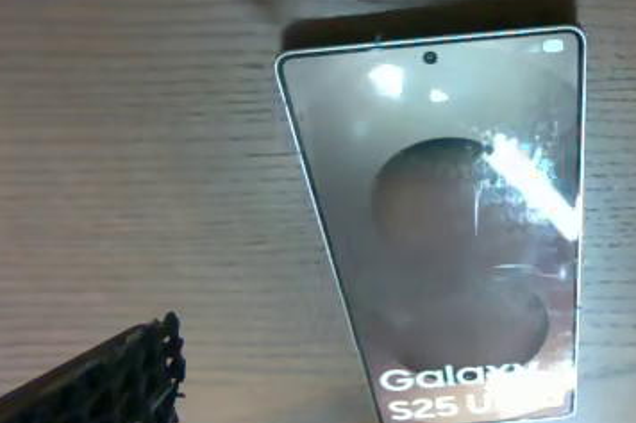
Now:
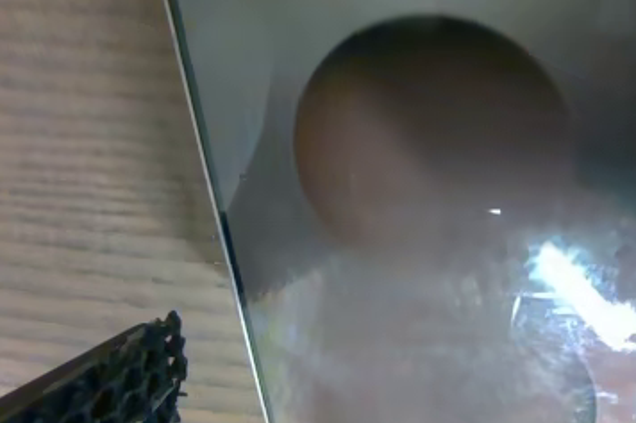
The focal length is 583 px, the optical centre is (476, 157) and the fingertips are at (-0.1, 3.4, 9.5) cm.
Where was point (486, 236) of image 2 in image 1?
[481, 238]
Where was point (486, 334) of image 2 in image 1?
[484, 287]
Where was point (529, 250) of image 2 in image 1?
[503, 244]
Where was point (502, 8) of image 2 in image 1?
[482, 131]
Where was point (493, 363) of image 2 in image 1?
[489, 301]
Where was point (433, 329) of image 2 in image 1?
[453, 287]
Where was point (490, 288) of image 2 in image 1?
[485, 263]
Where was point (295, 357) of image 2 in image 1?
[372, 310]
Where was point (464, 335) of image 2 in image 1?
[471, 289]
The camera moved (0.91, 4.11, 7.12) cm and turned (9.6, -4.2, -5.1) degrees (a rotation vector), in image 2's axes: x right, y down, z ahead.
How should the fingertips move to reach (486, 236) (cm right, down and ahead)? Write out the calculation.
Match in image 1: (481, 238)
Lens distortion: small
With the camera's turn undone = (481, 238) rotated by (-9.6, 4.2, 5.1) degrees = (513, 343)
Disparity in y = 343 - 236 = 107 px
Pixels from centre = 343 - 157 = 186 px
Depth = (focal length * move down - pixels from centre * move ahead) / disparity = (583 * 4.11 - 186 * 7.12) / 107 = (2396.13 - 1324.32) / 107 = 1071.81 / 107 = 10.0 cm
Right of the camera = (x - centre x) * depth / focal length = (486 - 476) * 10.0 / 583 = 0.2 cm
Down from the camera = (y - centre y) * depth / focal length = (236 - 157) * 10.0 / 583 = 1.4 cm
Offset = (right, down, depth) - fingertips = (0.2, 1.4, 10.0) - (-0.1, 3.4, 9.5) = (0.3, -2.0, 0.5) cm
Would the fingertips close on that exact spot? maybe
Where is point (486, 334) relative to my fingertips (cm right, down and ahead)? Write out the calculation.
Match in image 1: (484, 287)
Lens distortion: small
With the camera's turn undone = (484, 287) rotated by (-9.6, 4.2, 5.1) degrees = (512, 397)
Disparity in y = 397 - 334 = 63 px
Pixels from centre = 397 - 157 = 240 px
Depth = (focal length * move down - pixels from centre * move ahead) / disparity = (583 * 4.11 - 240 * 7.12) / 63 = (2396.13 - 1708.8) / 63 = 687.33 / 63 = 10.9 cm
Right of the camera = (x - centre x) * depth / focal length = (486 - 476) * 10.9 / 583 = 0.2 cm
Down from the camera = (y - centre y) * depth / focal length = (334 - 157) * 10.9 / 583 = 3.3 cm
Offset = (right, down, depth) - fingertips = (0.2, 3.3, 10.9) - (-0.1, 3.4, 9.5) = (0.3, -0.1, 1.4) cm
Would the fingertips close on that exact spot? maybe
